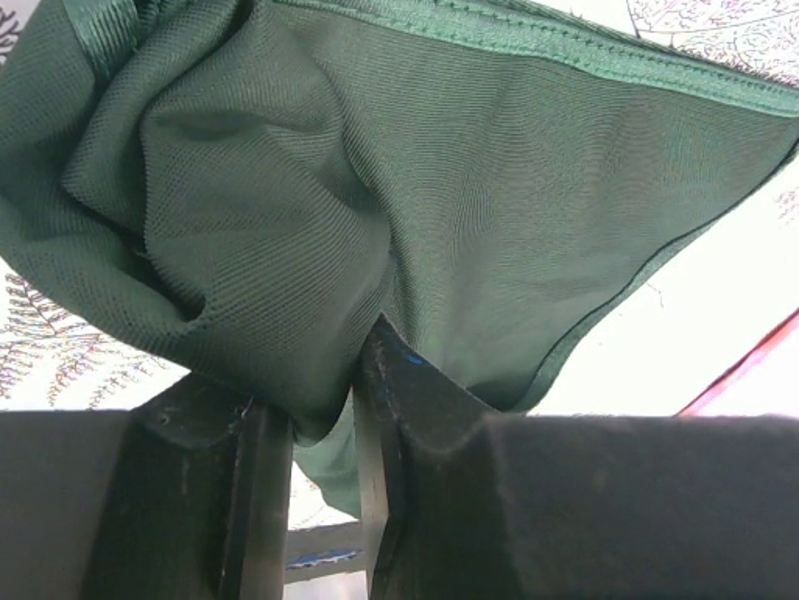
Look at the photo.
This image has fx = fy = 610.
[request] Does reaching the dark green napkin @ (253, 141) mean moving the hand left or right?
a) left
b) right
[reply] a
